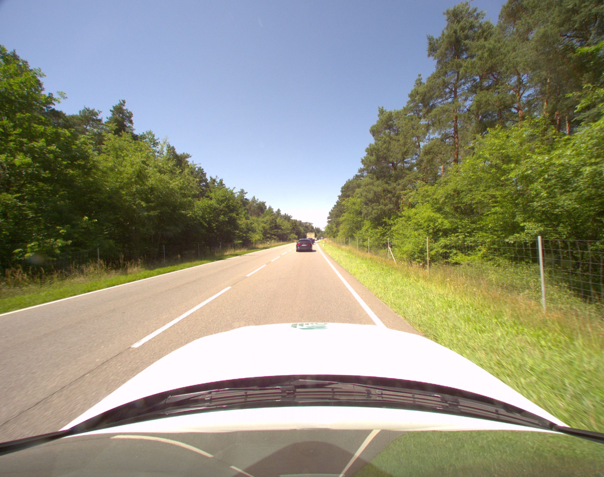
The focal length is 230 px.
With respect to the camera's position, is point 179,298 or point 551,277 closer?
point 179,298

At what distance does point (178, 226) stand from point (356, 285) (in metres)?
18.7

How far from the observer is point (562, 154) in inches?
239

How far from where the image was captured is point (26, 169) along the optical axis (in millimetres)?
9587

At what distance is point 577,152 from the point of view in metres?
6.06

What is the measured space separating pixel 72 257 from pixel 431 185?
84.4 feet

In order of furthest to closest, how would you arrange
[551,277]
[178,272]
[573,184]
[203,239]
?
[203,239]
[178,272]
[551,277]
[573,184]

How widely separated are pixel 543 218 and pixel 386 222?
842 inches

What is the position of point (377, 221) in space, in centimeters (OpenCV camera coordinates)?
(992, -212, 3164)

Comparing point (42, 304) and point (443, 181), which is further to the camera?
point (443, 181)

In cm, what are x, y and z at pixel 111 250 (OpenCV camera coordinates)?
(-1140, 77, 1326)

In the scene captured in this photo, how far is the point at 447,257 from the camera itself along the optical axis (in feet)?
54.4

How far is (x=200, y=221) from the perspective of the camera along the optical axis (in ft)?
81.9

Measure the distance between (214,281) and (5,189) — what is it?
10151 millimetres

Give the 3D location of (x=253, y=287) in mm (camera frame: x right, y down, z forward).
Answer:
(-1640, 1556, 7075)

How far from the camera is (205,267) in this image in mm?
12641

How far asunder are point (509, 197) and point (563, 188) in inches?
261

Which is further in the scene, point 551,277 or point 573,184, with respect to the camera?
point 551,277

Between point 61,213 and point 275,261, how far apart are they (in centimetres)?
1123

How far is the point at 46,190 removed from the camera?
1311 centimetres

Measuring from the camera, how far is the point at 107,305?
210 inches

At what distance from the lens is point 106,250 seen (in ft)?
42.3

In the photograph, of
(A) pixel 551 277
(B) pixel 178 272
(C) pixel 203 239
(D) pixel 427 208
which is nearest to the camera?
(A) pixel 551 277
